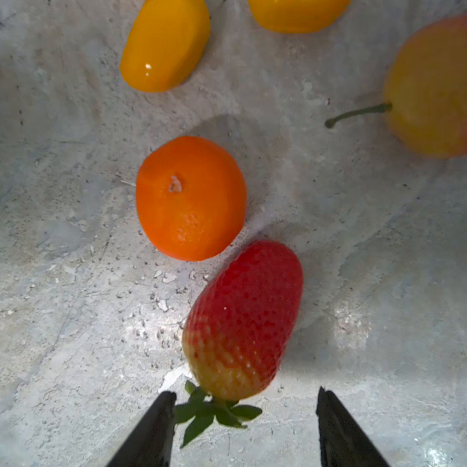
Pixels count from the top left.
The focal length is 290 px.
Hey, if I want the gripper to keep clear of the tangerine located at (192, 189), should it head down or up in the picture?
down
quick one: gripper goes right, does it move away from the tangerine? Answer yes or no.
Yes
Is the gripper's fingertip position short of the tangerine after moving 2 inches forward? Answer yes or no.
No
